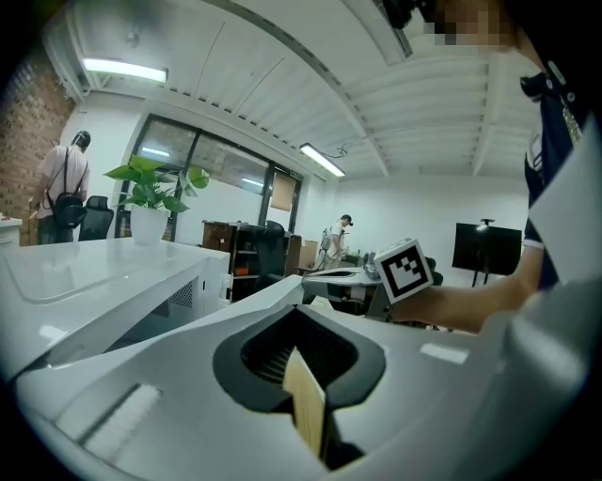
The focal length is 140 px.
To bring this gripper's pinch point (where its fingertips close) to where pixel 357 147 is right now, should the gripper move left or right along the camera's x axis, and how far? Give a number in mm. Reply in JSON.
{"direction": "right", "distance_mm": 1132}

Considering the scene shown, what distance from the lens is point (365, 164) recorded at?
280.6 cm

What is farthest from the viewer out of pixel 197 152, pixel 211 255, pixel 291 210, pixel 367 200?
pixel 291 210

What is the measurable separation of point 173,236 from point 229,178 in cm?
141.4

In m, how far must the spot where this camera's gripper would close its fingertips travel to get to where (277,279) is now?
1.030

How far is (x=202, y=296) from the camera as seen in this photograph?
28.2cm

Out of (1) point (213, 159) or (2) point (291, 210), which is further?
(2) point (291, 210)

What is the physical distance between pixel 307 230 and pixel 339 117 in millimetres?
2365

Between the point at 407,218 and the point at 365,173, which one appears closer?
the point at 407,218

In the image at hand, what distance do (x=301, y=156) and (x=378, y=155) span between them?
161.9 centimetres

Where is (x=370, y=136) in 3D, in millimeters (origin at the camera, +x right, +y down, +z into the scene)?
(1092, -1539, 1742)

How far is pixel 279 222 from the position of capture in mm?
3294

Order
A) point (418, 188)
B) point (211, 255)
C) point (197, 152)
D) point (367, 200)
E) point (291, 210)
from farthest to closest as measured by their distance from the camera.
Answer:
1. point (291, 210)
2. point (367, 200)
3. point (418, 188)
4. point (197, 152)
5. point (211, 255)

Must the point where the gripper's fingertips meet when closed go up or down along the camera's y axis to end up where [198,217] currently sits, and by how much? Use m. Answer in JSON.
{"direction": "up", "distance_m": 0.421}

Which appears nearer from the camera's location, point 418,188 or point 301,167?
point 418,188

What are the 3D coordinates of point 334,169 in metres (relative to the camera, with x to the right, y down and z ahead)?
(0.694, -1.305, 2.486)

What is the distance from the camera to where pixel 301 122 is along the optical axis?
196.3 cm

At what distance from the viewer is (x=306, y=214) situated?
10.929 feet

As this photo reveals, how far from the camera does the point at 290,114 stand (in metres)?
1.795

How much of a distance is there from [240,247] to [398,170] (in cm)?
341.0

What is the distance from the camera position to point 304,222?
130.92 inches

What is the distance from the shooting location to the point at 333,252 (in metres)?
2.437

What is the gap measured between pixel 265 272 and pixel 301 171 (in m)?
2.811

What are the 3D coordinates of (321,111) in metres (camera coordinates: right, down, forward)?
(0.347, -1.860, 1.656)

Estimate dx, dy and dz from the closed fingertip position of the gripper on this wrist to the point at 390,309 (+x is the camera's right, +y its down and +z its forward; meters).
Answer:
(0.115, 0.040, 0.048)

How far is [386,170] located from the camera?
2.517 m

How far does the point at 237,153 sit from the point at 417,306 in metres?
3.184
